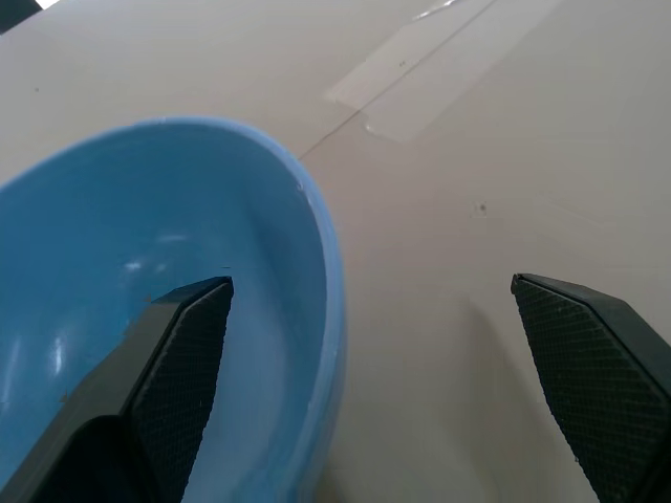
Query: I need to know if the blue bowl located at [126, 304] is closer than 0.06 m to the camera.
Result: No.
Query: Need the farther of the point at [330, 38] and the point at [116, 139] from the camera.
Result: point at [330, 38]
Query: Checking: how far is the point at [150, 393] from my camera right now? [meters] Roughly is fine. Number only.
Result: 0.06
